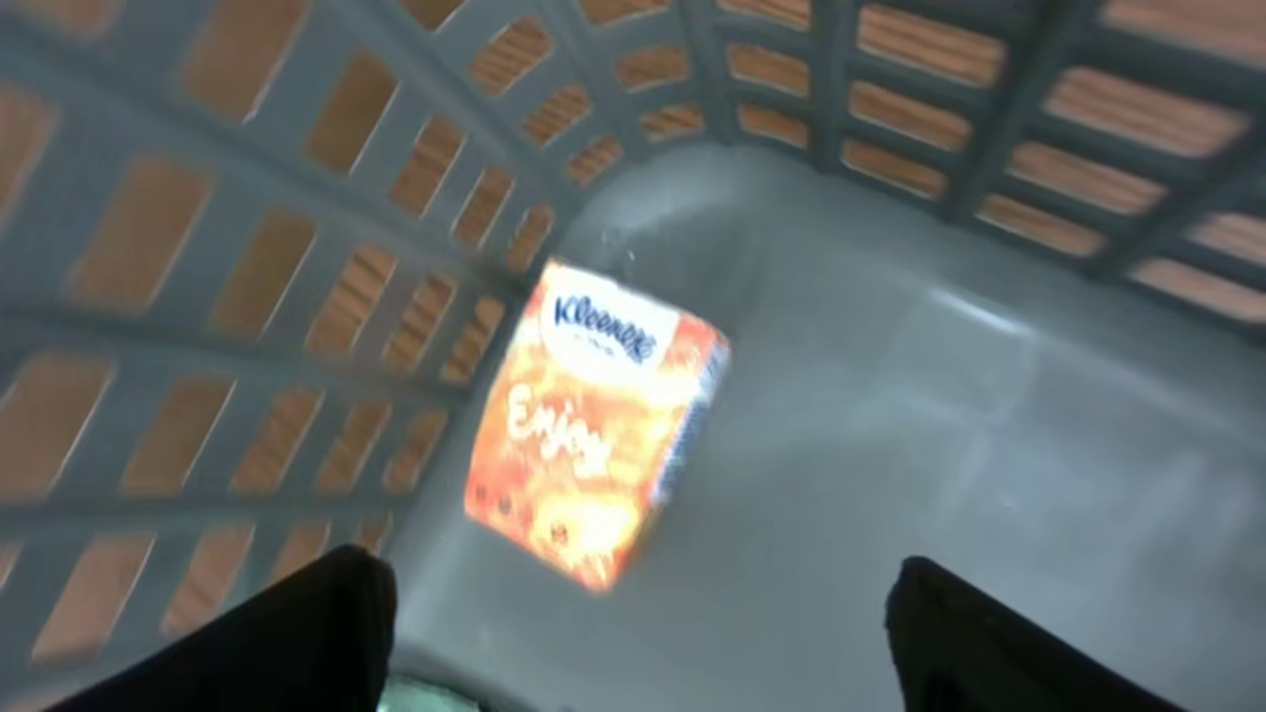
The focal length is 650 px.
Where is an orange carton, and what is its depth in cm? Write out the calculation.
Pixel: (614, 364)
Endpoints: (531, 551), (642, 296)
Size in the image = √((642 - 531)² + (551 - 296)²) = 278 px
True size ≈ 7.6 cm
Distance from the camera = focal length · true size / size in the image = 650 · 7.6 / 278 = 17.8 cm
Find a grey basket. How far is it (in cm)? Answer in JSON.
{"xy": [208, 155], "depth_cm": 10.5}
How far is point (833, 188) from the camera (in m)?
0.179
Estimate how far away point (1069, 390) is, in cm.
16.4
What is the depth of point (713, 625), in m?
0.185
